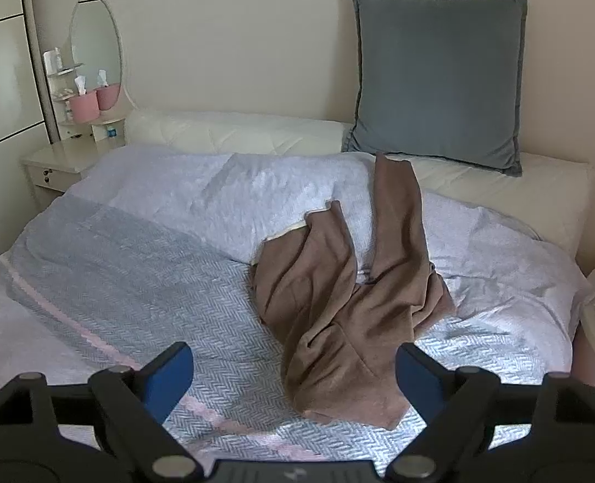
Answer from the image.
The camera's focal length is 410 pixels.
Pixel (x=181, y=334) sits 73.2 cm from the camera.
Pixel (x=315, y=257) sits 76.1 cm from the camera.
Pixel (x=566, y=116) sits 82.0 cm from the camera.
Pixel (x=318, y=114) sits 117.0 cm from the camera.
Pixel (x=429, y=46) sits 85.0 cm from the camera.
